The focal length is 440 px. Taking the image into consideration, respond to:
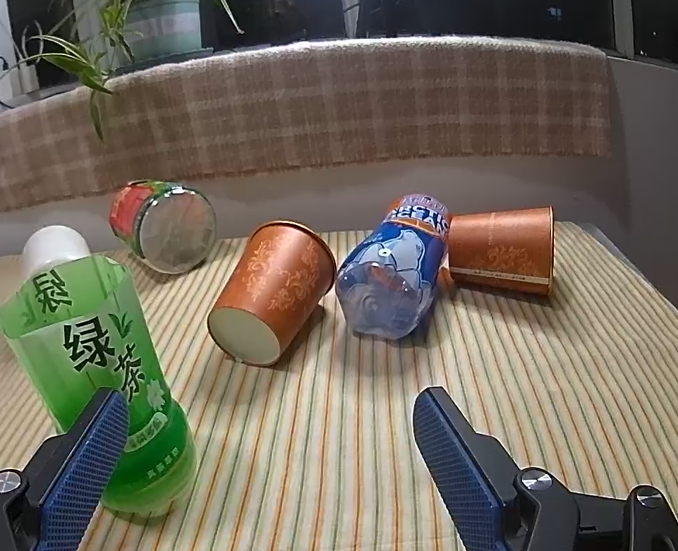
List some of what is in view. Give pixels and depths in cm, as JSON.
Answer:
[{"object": "green cut-bottle cup", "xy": [97, 365], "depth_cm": 13.6}, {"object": "red-green cup", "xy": [167, 227], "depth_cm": 36.6}, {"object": "blue bottle", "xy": [393, 273], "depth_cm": 26.9}]

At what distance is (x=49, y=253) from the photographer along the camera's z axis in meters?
0.298

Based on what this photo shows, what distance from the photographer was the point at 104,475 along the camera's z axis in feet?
0.285

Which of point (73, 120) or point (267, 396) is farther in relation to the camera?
point (73, 120)

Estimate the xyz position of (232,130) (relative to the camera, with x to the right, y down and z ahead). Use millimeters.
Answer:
(-110, -156, 435)

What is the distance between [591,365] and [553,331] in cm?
4.3

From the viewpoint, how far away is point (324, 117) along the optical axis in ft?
1.419

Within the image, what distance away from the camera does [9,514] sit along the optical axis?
52 mm

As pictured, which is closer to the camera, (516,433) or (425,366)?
(516,433)

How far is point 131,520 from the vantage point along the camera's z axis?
0.572 ft

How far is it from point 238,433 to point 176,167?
0.335 meters

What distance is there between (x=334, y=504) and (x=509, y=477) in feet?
0.448

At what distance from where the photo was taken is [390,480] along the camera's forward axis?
0.200 meters

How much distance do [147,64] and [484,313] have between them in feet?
1.598

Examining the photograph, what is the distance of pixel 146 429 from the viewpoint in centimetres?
16.3

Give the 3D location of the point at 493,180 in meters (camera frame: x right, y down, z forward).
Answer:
(0.182, -0.109, 0.475)

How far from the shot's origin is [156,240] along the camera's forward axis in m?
0.362

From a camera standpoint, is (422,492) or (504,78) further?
(504,78)
